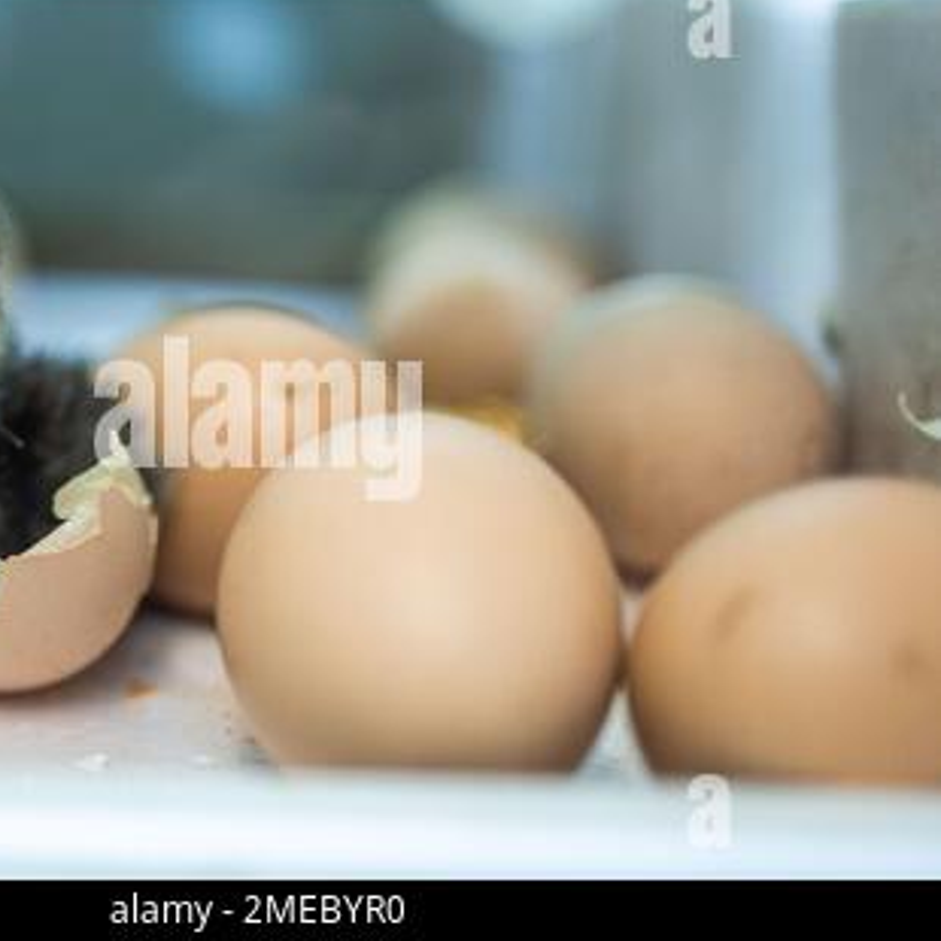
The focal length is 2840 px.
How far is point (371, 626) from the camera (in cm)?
32.0
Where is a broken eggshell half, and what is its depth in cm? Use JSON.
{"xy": [40, 596], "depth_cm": 35.3}
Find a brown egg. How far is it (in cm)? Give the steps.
Location: (423, 611)
Edge pixels: (220, 602), (617, 620)
Span in pixels = sqrt((617 - 220)^2 + (620 - 602)^2) = 397 px
True span: about 4.5 cm
Depth = focal length * true span / span in pixels = 2840 * 4.5 / 397 = 32.2 cm
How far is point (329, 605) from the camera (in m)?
0.32
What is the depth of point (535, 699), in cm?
32.3
